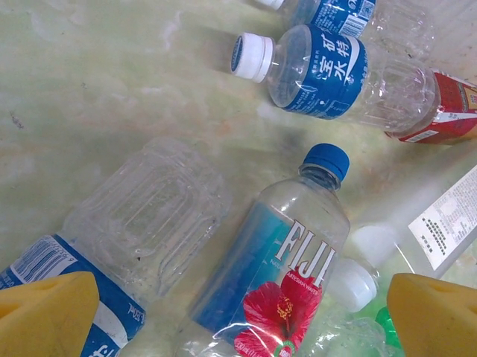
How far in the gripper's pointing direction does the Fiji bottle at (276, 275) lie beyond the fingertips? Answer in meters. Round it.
0.04 m more.
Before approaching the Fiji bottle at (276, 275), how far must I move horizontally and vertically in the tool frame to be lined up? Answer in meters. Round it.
Shift 0.02 m to the right and 0.05 m down.
